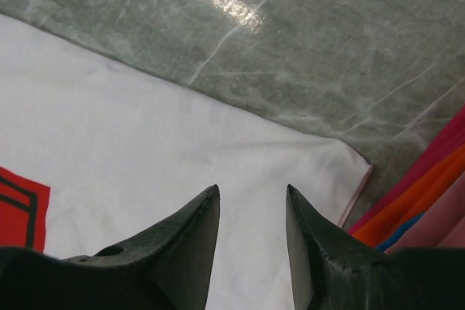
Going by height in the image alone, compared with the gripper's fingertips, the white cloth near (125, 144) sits higher.
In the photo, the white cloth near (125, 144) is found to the left of the gripper.
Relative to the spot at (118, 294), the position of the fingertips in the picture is higher.
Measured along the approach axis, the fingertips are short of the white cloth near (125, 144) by 2.8 inches.
